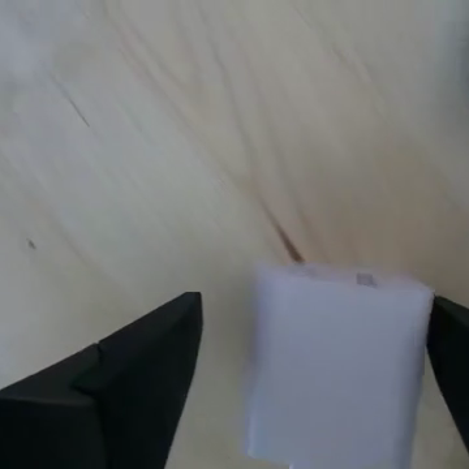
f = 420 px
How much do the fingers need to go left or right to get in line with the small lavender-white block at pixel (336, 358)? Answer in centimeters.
right by 0.4 centimetres
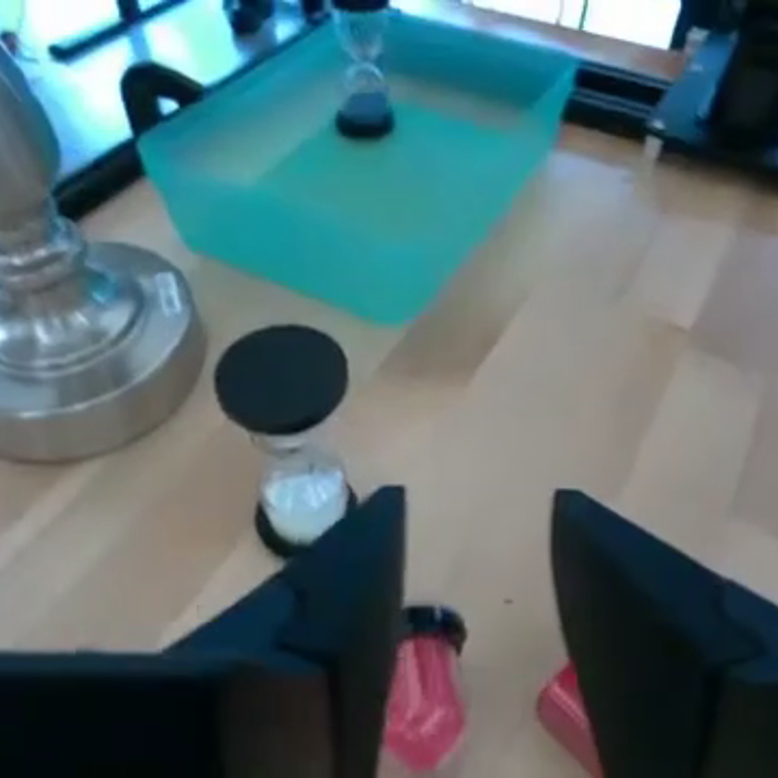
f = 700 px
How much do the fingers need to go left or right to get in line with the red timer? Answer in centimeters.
left by 0.6 centimetres
